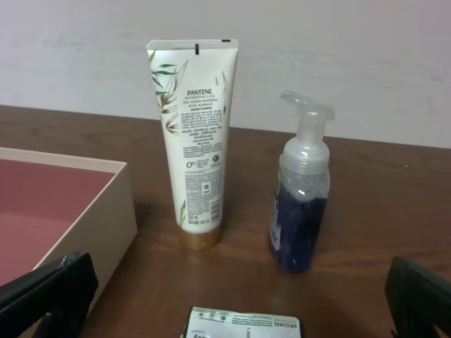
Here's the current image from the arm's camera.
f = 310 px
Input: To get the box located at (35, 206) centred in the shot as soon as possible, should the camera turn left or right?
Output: Left
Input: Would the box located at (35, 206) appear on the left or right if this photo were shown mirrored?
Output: Right
